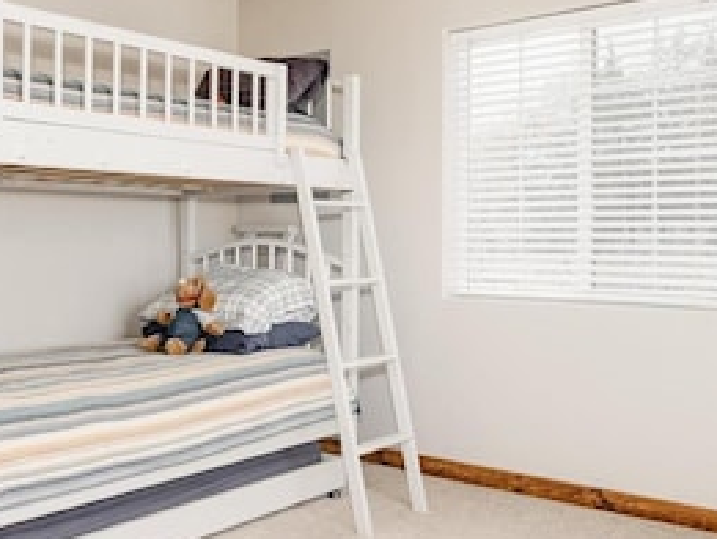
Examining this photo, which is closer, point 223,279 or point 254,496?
point 254,496

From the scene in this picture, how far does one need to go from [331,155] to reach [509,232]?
0.83m

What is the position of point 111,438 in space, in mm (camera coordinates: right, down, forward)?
(-734, 498, 2551)

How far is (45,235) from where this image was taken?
366cm

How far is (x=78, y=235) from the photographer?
3796 millimetres

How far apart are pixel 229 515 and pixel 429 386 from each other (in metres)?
1.19

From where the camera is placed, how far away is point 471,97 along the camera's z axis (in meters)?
3.79

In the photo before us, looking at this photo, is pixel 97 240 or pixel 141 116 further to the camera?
pixel 97 240

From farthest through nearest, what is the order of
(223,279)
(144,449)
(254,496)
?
(223,279) → (254,496) → (144,449)

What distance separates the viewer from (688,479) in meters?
3.21

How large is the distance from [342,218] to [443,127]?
2.04 feet

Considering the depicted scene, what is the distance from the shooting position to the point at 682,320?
3200 mm

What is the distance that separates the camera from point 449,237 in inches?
151

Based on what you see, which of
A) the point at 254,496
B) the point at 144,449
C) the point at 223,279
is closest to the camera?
the point at 144,449

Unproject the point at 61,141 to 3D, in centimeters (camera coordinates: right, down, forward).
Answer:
(-86, -37, 247)

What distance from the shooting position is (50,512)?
95.8 inches

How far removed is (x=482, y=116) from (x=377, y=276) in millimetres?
901

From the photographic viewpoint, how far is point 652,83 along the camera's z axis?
10.8 feet

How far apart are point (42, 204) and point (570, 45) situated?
7.54 ft

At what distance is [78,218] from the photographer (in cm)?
379

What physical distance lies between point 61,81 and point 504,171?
1.92m

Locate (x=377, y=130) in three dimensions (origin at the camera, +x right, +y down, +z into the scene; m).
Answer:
(0.09, -0.65, 4.02)
